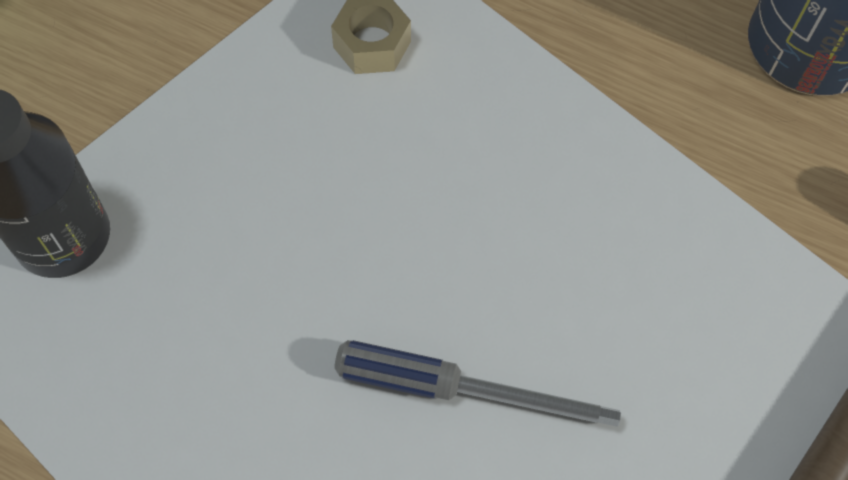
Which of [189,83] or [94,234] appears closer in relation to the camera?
[94,234]

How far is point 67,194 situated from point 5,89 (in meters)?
0.137

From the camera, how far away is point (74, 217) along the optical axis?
1.692 feet

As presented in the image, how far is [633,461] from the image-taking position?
516 millimetres

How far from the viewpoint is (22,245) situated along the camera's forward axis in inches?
20.37

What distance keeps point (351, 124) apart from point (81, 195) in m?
0.152

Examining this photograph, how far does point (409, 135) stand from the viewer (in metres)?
0.592

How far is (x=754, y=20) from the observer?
0.609 meters

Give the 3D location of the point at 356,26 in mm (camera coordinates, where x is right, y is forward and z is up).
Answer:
(-38, 616, 121)

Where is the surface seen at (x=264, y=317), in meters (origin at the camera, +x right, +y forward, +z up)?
(-0.080, 0.544, -0.039)

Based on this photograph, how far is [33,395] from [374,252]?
181mm

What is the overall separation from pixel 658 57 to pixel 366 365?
252 millimetres

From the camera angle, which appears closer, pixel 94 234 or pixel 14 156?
pixel 14 156

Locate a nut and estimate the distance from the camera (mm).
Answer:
[373,51], 591 mm

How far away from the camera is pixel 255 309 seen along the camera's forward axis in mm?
546

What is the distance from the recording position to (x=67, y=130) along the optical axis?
59.1 cm

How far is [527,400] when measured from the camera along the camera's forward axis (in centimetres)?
51.4

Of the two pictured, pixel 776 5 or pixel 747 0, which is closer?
pixel 776 5
